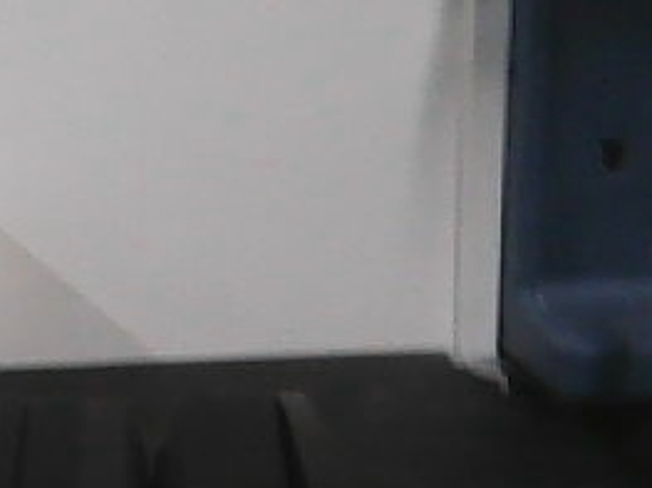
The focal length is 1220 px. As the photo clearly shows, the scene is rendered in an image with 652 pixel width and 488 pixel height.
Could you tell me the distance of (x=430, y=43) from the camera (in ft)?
2.565

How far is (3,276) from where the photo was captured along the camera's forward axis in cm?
79.3

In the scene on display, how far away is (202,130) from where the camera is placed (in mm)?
779

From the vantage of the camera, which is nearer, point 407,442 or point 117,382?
point 407,442

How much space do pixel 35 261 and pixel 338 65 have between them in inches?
9.23

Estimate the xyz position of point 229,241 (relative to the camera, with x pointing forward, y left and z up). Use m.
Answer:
(0.806, 0.063, 0.001)

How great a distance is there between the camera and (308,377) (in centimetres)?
80.2

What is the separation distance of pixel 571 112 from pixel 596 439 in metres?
0.195

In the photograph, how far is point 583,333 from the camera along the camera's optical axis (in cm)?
75.4

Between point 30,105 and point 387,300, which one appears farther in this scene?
point 387,300

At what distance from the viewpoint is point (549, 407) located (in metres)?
0.765

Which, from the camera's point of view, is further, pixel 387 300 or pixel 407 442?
pixel 387 300

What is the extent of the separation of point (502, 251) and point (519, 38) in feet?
0.455

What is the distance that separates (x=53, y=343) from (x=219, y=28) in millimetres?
239

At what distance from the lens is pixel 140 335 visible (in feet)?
2.687

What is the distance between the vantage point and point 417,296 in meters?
0.836

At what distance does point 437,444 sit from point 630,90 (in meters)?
0.246

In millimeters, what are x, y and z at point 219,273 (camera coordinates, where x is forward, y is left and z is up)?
(813, 70, -20)

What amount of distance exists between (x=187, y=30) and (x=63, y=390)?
0.244m

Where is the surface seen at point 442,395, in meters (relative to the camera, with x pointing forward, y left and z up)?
(0.778, -0.069, -0.092)

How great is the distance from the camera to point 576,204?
2.615ft
